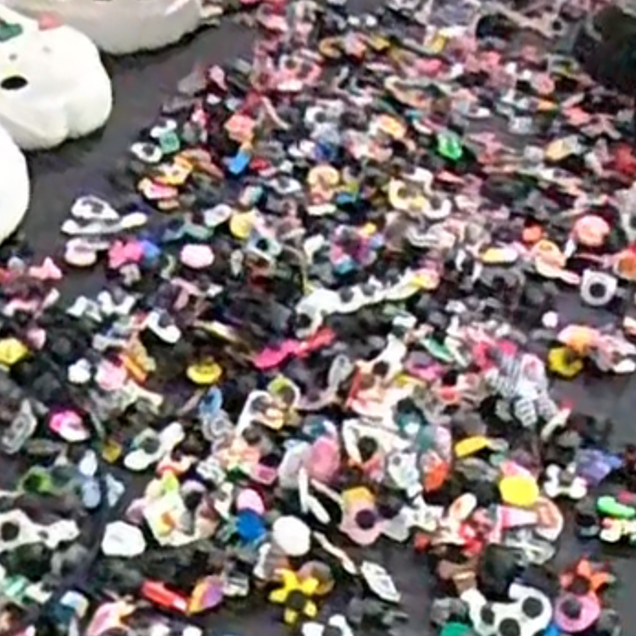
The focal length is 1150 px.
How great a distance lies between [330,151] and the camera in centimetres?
95.4

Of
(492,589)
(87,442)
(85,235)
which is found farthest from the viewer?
(85,235)

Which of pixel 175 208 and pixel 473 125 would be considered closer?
pixel 175 208

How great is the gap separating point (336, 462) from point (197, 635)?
128 mm

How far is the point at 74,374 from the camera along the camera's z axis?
747 mm

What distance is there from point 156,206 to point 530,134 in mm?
337

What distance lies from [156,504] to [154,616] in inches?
2.95

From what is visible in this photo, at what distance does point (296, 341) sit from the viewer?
0.774 meters

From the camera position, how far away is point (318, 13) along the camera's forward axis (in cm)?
113.3

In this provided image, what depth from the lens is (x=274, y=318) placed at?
0.784 metres

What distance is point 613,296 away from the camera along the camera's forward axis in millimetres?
825

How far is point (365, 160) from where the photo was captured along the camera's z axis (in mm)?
932

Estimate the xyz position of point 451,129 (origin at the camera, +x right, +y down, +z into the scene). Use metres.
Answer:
(0.117, -0.165, 0.998)

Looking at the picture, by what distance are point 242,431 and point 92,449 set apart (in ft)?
0.295

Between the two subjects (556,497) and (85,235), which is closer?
(556,497)

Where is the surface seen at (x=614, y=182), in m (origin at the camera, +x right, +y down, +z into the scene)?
(0.246, -0.112, 0.940)

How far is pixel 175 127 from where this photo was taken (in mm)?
977

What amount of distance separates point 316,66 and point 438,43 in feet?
0.436

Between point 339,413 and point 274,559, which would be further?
point 339,413

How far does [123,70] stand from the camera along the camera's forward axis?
102.0 cm

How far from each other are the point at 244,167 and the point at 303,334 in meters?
0.200

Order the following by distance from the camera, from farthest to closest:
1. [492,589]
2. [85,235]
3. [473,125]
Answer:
1. [473,125]
2. [85,235]
3. [492,589]

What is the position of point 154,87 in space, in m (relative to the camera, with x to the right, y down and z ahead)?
(-0.144, -0.205, 1.019)
